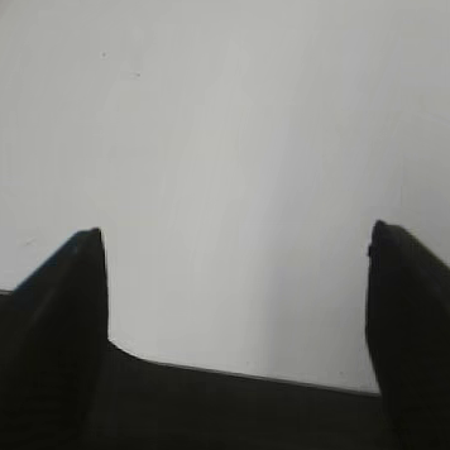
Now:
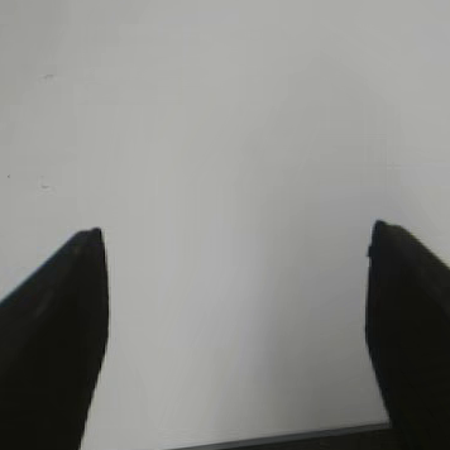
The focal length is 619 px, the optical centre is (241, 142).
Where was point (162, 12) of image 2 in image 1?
out of view
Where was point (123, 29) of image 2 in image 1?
out of view
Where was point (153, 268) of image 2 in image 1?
[234, 184]
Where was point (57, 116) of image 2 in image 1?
out of view
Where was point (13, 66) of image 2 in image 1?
out of view
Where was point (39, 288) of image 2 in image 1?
on the gripper
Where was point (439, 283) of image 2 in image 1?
on the gripper
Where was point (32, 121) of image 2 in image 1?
out of view
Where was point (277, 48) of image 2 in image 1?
out of view
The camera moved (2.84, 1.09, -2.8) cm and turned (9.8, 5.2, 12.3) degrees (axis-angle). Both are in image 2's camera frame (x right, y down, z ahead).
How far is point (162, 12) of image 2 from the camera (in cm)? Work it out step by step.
Same point in image 1: out of view, so can't triangulate
Depth by eye ≈ 47.7 cm
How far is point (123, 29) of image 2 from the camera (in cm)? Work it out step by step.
Same point in image 1: out of view, so can't triangulate
Depth by eye ≈ 47.2 cm
